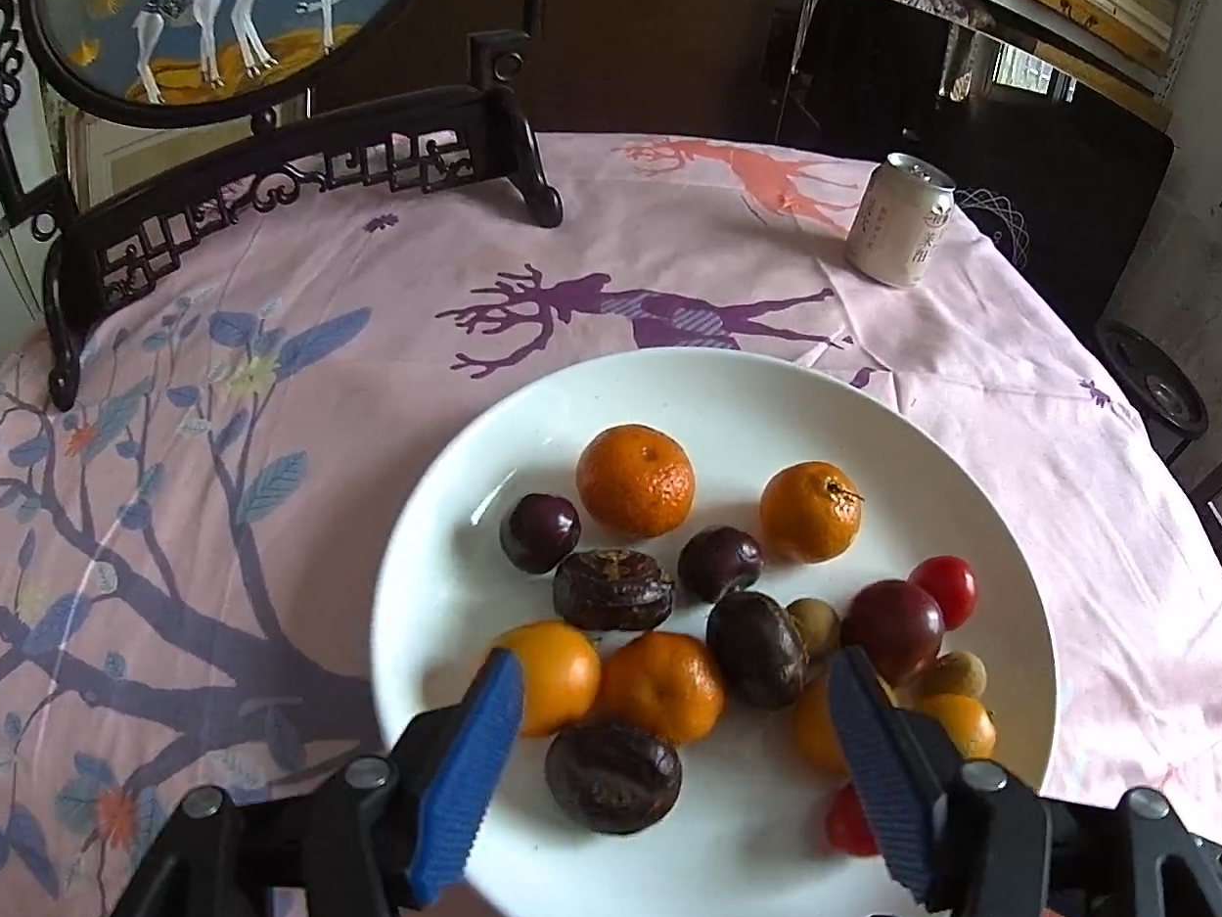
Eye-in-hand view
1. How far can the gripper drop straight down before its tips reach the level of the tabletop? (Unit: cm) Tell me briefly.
The drop is 8.2 cm.
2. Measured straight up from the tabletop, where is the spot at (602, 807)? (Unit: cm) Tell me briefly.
Its height is 2.5 cm.
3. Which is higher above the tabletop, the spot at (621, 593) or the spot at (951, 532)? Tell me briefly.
It's the spot at (621, 593).
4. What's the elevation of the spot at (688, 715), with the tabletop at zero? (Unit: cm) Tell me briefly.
It's 2.9 cm up.
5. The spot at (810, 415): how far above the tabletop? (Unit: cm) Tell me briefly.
It's 1.8 cm up.
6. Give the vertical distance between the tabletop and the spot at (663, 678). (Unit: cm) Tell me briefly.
Its height is 3.4 cm.
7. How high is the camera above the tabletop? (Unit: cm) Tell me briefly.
It's 20.7 cm up.
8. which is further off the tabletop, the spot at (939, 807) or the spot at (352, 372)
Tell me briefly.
It's the spot at (939, 807).
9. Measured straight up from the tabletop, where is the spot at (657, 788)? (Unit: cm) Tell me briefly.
It's 3.3 cm up.
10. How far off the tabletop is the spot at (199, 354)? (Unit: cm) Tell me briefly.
It's 0.0 cm up.
